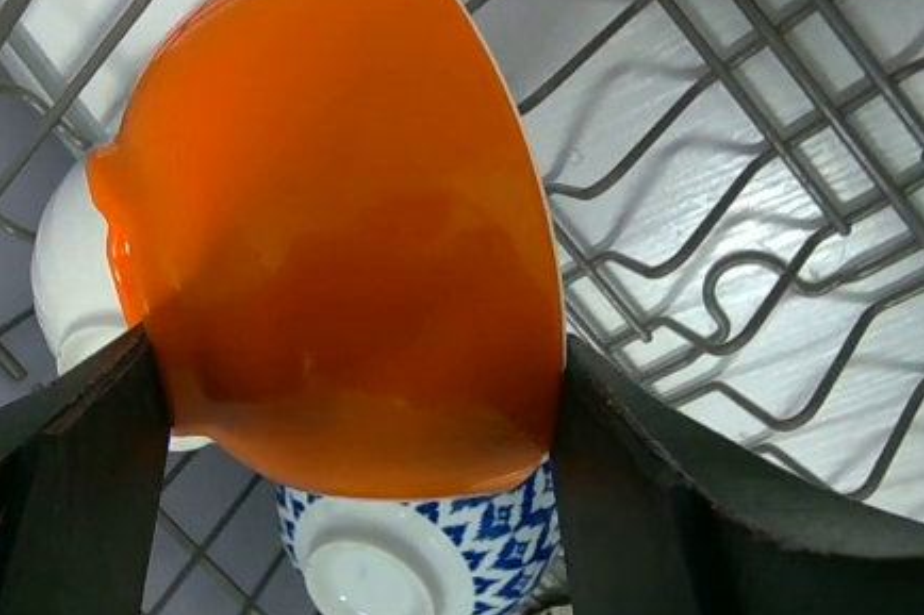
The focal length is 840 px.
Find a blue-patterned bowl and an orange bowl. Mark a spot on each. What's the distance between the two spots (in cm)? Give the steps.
Blue-patterned bowl: pixel (416, 573), depth ≈ 27.9 cm
Orange bowl: pixel (316, 186), depth ≈ 12.0 cm
Difference in the image plane ≈ 11.9 cm
Depth difference = 27.9 - 12.0 = 15.9 cm
Straight-line distance = √(difference in the image plane² + depth difference²) = √(11.9² + 15.9²) = 19.9 cm
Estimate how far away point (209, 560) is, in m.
0.34
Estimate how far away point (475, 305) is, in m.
0.12
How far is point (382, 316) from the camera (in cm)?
12.2
